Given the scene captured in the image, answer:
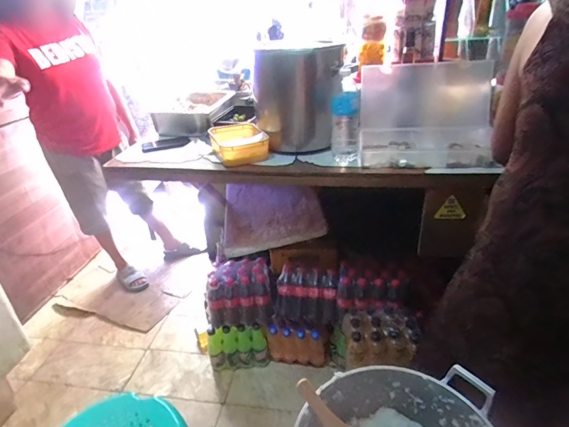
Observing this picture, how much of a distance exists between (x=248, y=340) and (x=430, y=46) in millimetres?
1204

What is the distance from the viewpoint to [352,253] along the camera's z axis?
1439 mm

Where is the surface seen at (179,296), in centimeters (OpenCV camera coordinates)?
(-52.1, 41.6, 188.1)

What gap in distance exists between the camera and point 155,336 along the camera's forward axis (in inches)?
66.02

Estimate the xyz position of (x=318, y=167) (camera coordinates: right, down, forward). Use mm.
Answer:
(102, -135, 1125)

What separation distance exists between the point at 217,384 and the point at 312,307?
1.568 ft

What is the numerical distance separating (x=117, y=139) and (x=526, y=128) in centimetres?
157.7

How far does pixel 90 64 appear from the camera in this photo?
1.472 m

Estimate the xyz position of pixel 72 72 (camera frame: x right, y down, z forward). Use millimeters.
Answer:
(-796, -526, 1418)

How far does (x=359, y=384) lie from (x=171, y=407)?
46.4 centimetres

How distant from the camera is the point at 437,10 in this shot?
1187 millimetres

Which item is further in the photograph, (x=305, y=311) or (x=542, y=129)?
(x=305, y=311)

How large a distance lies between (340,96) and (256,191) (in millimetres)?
558

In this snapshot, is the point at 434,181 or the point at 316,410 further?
the point at 434,181

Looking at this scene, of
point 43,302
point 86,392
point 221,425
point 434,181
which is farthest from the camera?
point 43,302

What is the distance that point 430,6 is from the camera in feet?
3.835

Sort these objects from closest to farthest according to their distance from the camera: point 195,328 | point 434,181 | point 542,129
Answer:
point 542,129 < point 434,181 < point 195,328

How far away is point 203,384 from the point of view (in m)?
1.442

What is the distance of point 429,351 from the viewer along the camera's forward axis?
36.12 inches

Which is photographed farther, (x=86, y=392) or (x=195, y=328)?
(x=195, y=328)

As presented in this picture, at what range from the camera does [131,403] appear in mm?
885

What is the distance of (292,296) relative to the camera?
4.532ft

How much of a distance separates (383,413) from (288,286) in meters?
0.730
